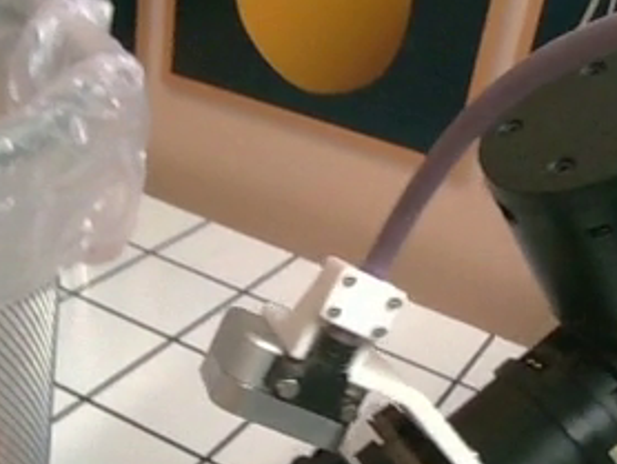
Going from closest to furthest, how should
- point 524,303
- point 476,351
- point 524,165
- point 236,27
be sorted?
point 524,165, point 476,351, point 524,303, point 236,27

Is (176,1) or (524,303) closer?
(524,303)

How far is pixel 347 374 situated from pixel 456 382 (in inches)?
18.32

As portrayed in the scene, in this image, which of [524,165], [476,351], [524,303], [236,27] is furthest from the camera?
[236,27]

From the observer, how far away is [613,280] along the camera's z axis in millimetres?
230

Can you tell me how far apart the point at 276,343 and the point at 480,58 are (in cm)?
58.2

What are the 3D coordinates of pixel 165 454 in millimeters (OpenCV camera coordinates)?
(-92, 143, 557)

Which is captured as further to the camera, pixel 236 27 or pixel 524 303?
pixel 236 27

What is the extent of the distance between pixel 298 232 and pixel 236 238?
0.254ft

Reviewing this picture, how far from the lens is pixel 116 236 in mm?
349

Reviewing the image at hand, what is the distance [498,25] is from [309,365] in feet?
1.898

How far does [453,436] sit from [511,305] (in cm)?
58.7

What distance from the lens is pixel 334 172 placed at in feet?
2.836

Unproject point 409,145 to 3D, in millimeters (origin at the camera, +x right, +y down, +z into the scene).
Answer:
(93, -77, 821)

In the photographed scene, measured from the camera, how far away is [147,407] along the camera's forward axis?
23.53 inches

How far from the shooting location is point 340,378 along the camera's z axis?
236mm

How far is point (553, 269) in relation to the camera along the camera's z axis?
236mm

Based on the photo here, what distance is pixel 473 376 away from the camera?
696 mm

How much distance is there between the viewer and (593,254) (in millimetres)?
224

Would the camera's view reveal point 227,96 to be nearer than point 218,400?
No

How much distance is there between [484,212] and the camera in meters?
0.802

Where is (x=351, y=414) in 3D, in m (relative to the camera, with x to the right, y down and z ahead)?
(0.012, 0.051, 0.239)

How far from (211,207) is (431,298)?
10.01 inches
